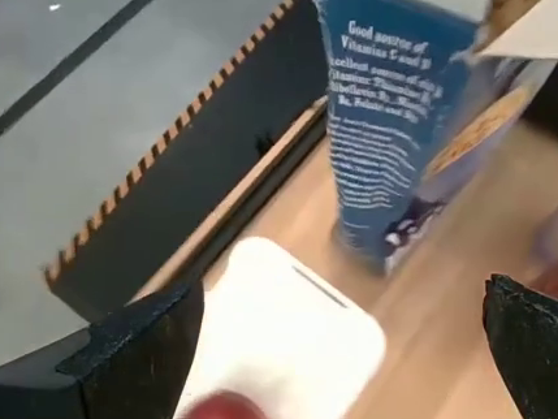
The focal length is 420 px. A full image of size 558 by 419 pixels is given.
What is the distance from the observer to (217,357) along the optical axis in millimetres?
376

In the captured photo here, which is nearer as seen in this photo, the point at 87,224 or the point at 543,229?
the point at 543,229

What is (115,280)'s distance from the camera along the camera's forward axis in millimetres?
1318

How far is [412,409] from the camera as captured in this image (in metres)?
0.350

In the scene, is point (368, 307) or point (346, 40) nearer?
point (346, 40)

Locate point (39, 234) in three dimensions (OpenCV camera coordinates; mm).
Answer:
(-735, 79, 1322)

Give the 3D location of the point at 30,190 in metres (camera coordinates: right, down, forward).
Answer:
(-0.797, -0.060, 1.384)

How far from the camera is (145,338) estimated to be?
0.076 m

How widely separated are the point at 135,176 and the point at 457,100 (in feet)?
4.514

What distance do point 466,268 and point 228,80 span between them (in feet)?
4.521

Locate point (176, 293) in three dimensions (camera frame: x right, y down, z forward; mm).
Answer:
(-22, 18, 93)

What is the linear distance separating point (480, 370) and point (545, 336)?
32.9 centimetres

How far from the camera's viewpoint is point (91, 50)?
1624 mm

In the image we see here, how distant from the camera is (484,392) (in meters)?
0.350

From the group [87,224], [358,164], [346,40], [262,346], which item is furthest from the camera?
[87,224]

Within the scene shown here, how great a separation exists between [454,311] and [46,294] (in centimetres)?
121.0

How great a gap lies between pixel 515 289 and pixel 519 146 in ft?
1.363

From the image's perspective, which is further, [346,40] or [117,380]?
[346,40]

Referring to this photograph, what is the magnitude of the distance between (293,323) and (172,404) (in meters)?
0.301

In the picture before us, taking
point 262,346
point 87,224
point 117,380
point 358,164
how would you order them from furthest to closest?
point 87,224 > point 262,346 > point 358,164 > point 117,380

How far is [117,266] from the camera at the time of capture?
52.66 inches

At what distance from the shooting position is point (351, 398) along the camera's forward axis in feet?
0.967

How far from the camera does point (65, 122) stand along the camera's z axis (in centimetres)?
148.9
